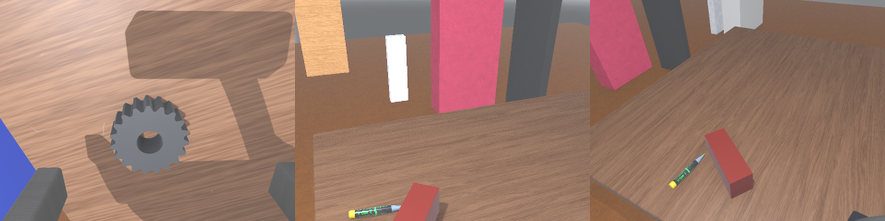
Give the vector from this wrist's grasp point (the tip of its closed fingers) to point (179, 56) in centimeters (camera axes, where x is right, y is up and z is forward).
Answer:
(0.7, 5.6, 1.9)

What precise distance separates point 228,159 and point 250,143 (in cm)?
1.7

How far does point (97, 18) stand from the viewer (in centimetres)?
9.5

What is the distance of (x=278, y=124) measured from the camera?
0.12 meters

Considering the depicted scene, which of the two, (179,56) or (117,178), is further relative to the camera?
(117,178)

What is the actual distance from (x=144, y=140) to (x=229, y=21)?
0.246ft

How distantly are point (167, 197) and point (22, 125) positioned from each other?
101 millimetres

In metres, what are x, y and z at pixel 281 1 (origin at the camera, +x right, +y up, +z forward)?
(0.062, 0.051, 0.095)

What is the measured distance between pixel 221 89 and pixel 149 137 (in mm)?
49

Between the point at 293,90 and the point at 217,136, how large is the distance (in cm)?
4.7

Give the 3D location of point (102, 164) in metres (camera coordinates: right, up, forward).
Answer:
(-0.028, -0.034, 0.128)

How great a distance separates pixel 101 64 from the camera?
0.340ft

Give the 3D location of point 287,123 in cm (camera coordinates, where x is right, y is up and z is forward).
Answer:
(8.3, -0.8, 12.2)

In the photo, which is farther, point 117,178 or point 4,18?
point 117,178

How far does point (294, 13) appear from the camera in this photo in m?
0.10

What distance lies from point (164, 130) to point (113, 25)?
0.06 metres

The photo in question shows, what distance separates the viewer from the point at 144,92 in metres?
0.11

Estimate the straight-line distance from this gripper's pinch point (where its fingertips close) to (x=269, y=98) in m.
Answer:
0.07

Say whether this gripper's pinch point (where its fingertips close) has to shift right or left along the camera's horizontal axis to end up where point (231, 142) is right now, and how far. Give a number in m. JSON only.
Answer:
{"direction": "right", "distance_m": 0.042}

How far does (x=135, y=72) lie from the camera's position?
106mm

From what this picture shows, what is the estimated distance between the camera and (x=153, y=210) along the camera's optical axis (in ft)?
0.48

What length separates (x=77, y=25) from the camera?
9.6cm

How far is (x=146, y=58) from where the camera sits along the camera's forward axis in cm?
10.3
